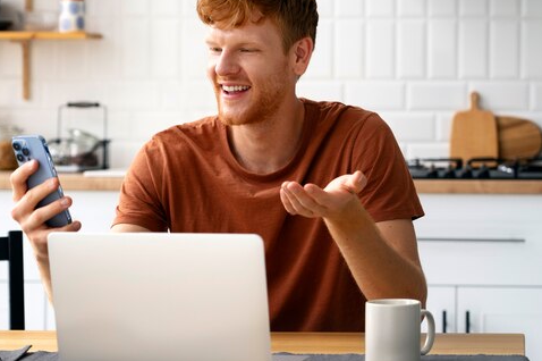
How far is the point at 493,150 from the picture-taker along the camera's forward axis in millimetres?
4200

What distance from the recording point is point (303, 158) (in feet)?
7.76

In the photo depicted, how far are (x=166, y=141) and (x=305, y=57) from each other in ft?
1.09

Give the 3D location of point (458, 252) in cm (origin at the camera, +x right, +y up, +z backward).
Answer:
(57, -22, -369)

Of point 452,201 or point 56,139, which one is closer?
point 452,201

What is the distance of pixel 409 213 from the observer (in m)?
2.28

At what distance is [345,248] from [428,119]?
2.29 metres

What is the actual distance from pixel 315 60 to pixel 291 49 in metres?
1.89

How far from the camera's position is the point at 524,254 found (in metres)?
3.67

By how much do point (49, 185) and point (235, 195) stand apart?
1.73 feet

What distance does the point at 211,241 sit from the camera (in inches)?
60.1

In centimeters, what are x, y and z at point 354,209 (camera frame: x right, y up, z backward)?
(13, -5, -190)

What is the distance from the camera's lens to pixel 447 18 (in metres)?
4.24

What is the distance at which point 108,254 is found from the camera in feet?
5.14

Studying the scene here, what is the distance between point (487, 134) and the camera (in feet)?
13.8

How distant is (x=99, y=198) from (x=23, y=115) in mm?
784

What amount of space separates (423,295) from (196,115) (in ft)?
7.52

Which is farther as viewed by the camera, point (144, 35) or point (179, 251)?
point (144, 35)

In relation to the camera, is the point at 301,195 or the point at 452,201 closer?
the point at 301,195

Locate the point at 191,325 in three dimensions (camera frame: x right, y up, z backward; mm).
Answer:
(-104, -188, -1560)

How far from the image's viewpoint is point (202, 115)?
4.35m

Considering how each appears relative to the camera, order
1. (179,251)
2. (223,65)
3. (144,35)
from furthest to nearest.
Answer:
1. (144,35)
2. (223,65)
3. (179,251)

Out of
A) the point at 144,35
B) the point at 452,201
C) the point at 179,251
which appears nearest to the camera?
the point at 179,251
